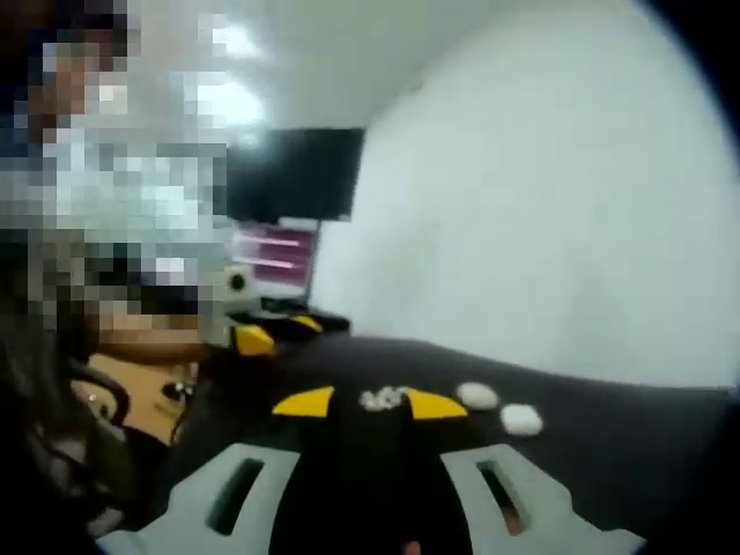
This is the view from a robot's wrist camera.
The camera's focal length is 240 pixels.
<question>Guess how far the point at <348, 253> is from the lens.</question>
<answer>1682 millimeters</answer>
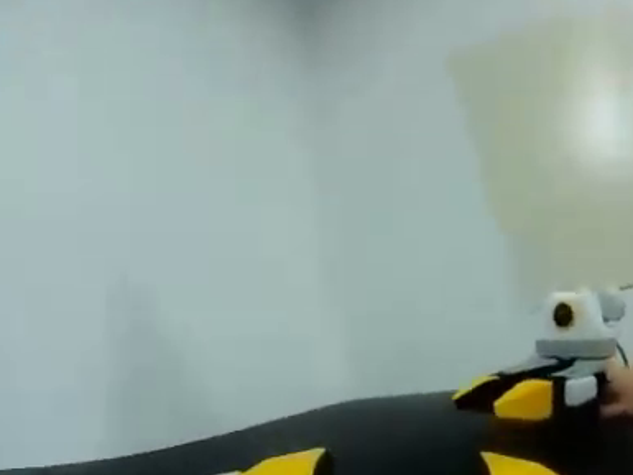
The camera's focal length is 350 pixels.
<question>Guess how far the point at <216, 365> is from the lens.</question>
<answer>678 millimeters</answer>
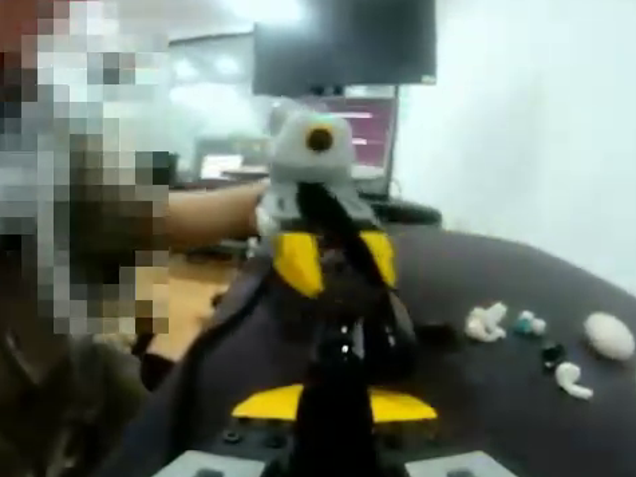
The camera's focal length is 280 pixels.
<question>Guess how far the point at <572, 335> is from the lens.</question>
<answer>166 millimeters</answer>
